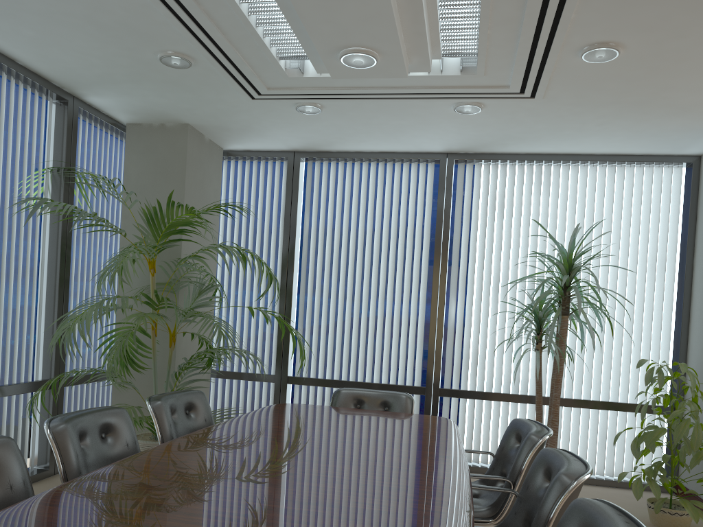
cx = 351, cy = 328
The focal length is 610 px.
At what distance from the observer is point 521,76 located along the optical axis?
3890 millimetres

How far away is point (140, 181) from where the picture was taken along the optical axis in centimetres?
545

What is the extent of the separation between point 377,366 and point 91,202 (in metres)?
3.05

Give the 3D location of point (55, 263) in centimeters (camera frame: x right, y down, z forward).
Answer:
(-233, -51, 478)

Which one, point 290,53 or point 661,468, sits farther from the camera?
point 661,468

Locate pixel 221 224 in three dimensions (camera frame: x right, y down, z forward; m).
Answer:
(-1.36, -1.09, 6.33)

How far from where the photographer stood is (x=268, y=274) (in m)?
4.29

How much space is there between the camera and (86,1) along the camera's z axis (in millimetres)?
3280

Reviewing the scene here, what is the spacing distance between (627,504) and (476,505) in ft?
7.90

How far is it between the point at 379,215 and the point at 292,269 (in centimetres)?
102

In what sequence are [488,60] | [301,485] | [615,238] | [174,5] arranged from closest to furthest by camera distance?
[301,485] < [174,5] < [488,60] < [615,238]

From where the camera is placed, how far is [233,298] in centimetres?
629

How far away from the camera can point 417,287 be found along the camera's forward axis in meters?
5.94

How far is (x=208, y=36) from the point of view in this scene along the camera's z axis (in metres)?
3.60

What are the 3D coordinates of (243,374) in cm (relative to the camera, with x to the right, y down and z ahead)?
(-111, 48, 620)

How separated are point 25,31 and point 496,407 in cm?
476

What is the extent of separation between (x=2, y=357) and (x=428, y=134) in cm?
383

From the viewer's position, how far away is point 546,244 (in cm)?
578

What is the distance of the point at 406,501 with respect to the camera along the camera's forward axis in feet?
7.32

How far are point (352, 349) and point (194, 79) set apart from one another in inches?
114

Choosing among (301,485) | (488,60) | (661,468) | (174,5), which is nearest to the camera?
(301,485)

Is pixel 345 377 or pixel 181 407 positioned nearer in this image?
pixel 181 407

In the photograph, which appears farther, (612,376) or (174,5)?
(612,376)
